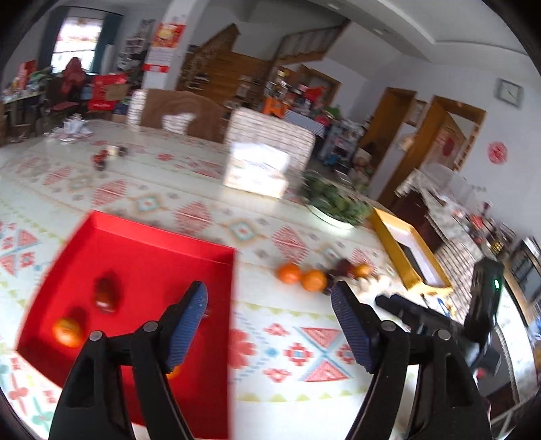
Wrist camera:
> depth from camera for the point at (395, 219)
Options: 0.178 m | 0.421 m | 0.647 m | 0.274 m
0.647 m
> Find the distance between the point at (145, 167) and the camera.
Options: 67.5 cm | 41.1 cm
41.1 cm
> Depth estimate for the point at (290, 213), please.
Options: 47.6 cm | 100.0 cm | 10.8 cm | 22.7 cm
47.6 cm
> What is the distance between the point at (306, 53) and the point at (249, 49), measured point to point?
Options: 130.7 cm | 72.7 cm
130.7 cm
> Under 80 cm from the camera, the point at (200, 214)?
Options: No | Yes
Yes
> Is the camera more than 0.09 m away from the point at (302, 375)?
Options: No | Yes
Yes
